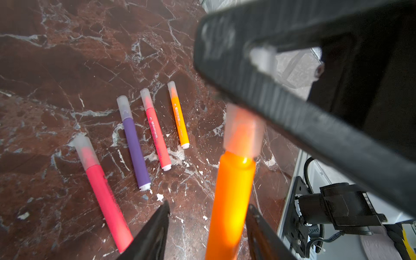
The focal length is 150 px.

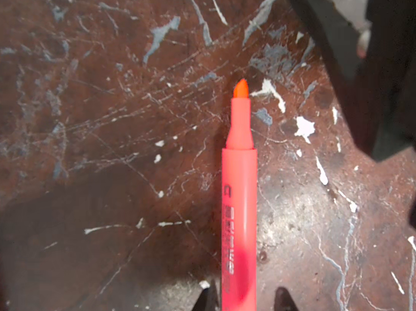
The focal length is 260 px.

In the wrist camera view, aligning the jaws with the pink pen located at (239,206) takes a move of 0.1 cm to the left and 2.4 cm up.
